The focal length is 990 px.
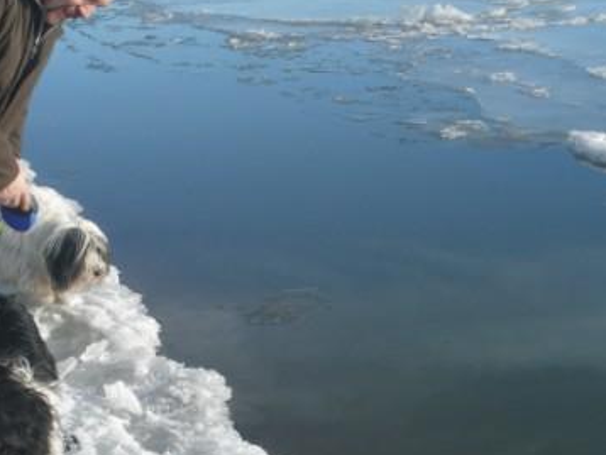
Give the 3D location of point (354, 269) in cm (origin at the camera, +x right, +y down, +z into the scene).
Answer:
(28, 23, 547)

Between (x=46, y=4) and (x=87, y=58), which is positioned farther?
(x=87, y=58)

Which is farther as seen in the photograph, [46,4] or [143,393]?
[143,393]

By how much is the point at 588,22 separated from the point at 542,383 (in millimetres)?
9375

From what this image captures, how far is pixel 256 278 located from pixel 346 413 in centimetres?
145

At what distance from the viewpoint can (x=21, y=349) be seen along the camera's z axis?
9.94ft

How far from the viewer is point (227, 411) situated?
13.5ft

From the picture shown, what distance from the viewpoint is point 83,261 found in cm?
483

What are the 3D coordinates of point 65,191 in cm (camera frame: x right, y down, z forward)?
(-169, -25, 698)

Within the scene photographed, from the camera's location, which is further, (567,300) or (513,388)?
(567,300)

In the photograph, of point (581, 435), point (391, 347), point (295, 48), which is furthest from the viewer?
point (295, 48)

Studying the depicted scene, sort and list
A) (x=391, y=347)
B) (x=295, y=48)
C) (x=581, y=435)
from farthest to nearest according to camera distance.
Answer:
(x=295, y=48) > (x=391, y=347) > (x=581, y=435)

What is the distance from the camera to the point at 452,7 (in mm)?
14044

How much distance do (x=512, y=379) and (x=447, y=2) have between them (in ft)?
37.0

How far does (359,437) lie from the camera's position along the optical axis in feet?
12.9

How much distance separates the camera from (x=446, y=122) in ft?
27.3

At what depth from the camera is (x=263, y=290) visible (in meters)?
5.25

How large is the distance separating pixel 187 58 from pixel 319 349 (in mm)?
7424

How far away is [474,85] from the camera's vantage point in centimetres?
967

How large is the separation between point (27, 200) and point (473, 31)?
10167mm

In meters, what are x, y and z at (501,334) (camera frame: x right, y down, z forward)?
(0.93, 0.50, 4.71)

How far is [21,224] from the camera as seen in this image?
3146 mm

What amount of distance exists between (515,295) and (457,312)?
358 mm
